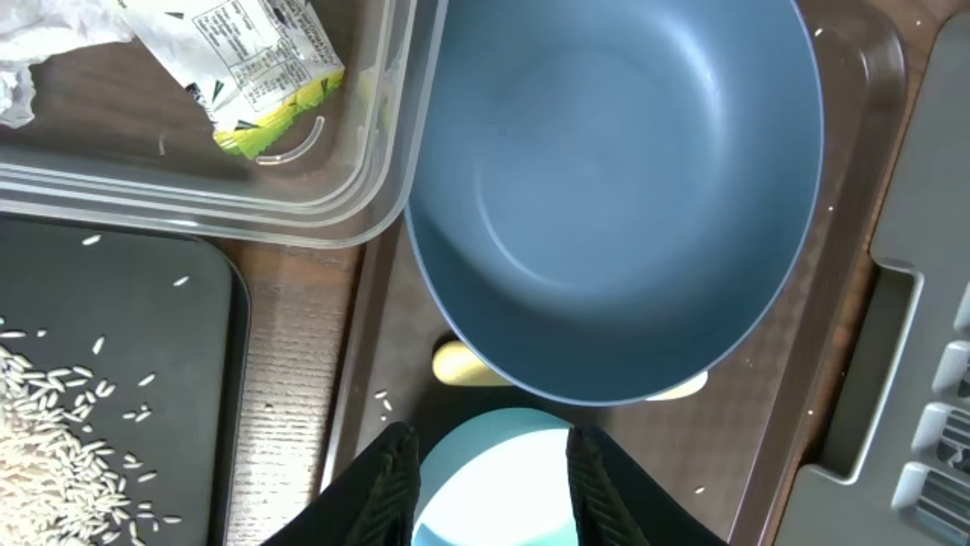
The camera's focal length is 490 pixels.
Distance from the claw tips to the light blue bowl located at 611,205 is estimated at 7 inches.
